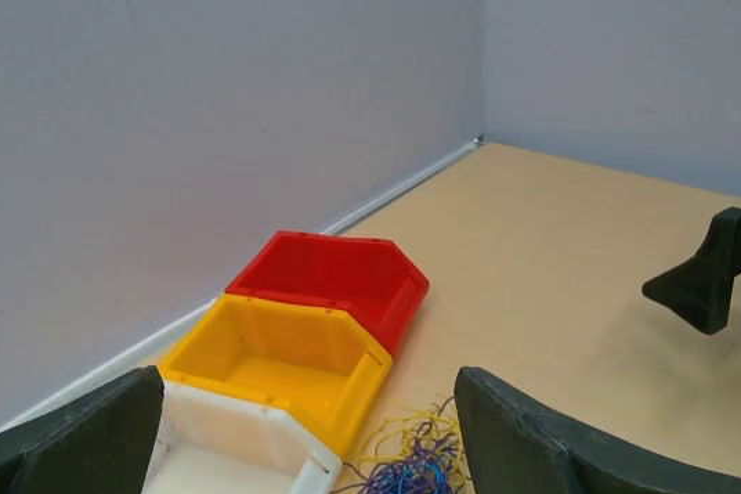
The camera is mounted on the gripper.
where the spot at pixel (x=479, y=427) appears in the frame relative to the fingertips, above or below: below
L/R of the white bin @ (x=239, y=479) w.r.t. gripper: left
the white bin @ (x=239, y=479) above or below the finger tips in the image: below
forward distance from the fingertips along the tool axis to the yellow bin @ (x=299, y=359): 23.6 cm
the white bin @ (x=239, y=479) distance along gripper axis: 10.4 cm
